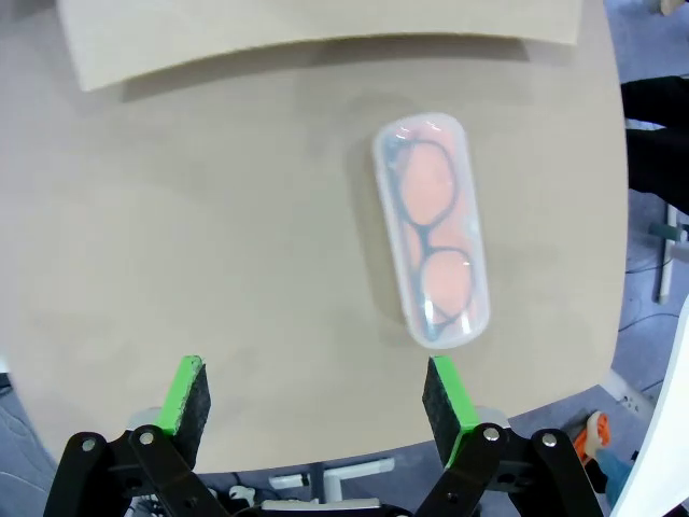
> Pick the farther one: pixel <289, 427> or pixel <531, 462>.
That's pixel <289, 427>.
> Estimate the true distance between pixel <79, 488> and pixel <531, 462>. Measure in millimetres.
111 mm or so.
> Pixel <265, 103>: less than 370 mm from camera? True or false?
True
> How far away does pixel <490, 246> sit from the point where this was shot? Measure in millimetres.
The camera is 284 mm from pixel <490, 246>.
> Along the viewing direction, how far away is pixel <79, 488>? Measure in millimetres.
Somewhere near 64 mm.
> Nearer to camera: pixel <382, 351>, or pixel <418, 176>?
Pixel <418, 176>, by the look of it.
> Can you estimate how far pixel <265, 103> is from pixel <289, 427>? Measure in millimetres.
Somewhere around 251 mm.
